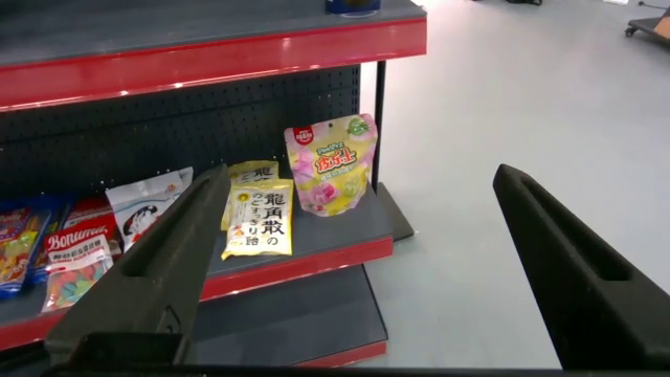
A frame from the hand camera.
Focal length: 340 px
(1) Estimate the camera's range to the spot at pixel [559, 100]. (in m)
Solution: ~2.09m.
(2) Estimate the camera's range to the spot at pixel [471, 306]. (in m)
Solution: ~1.23m.
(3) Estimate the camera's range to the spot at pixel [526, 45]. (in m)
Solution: ~2.50m.
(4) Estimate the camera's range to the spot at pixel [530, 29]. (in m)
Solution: ~2.65m.
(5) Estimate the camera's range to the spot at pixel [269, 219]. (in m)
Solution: ~0.70m.
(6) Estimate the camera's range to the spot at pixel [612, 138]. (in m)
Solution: ~1.87m.
